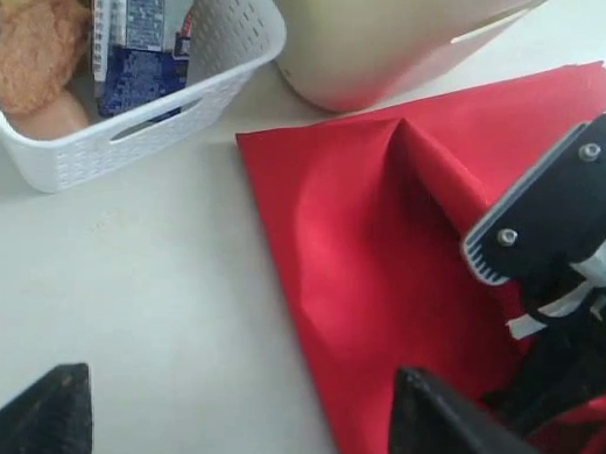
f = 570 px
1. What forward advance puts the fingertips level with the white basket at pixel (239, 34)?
8.9 in.
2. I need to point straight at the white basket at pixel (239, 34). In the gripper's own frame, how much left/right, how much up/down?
The gripper should go 0.1 in left and 2.9 in up.
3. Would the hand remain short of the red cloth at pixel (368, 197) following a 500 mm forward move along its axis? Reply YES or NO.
NO
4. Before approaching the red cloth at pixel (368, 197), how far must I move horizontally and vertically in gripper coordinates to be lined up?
In the gripper's frame, pointing the fingers straight at the red cloth at pixel (368, 197) calls for a shift of 3.1 in right and 0.9 in down.
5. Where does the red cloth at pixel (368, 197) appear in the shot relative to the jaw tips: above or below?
In the shot, the red cloth at pixel (368, 197) is above the jaw tips.
